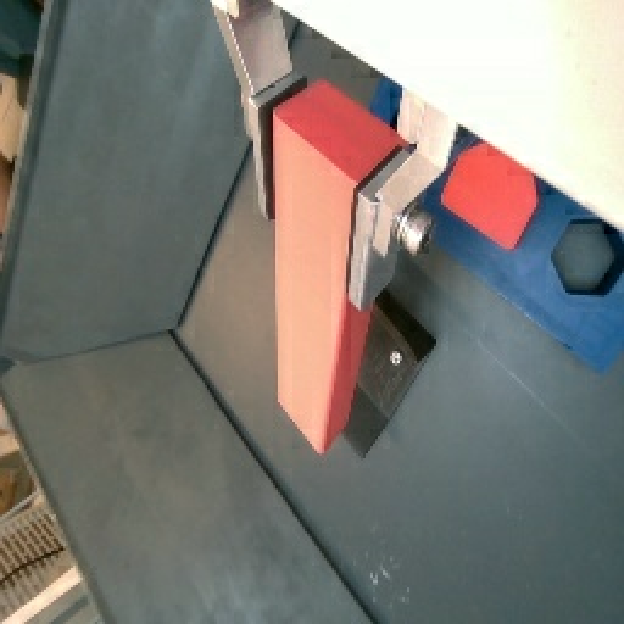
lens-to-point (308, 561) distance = 42.7 centimetres
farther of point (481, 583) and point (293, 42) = Point (293, 42)
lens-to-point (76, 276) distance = 48.3 centimetres
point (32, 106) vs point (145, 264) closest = Point (32, 106)
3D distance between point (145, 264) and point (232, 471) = 22.6 centimetres
